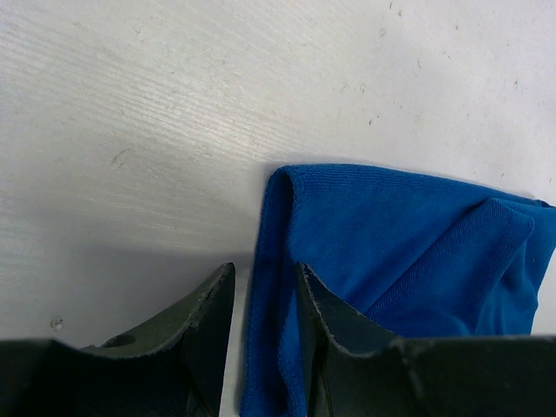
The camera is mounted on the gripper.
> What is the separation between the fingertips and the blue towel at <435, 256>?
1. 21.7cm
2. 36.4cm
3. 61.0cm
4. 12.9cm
4
